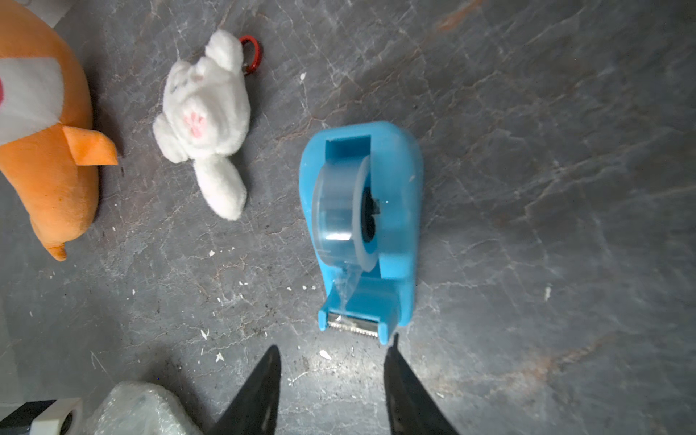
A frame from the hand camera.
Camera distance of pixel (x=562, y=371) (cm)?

11.8 cm

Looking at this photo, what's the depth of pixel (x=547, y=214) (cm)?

11.4 cm

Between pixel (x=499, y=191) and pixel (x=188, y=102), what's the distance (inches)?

6.9 in

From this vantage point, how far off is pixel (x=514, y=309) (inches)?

4.9 in

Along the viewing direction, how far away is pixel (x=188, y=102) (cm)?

14.0 cm

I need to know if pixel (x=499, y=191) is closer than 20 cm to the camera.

yes

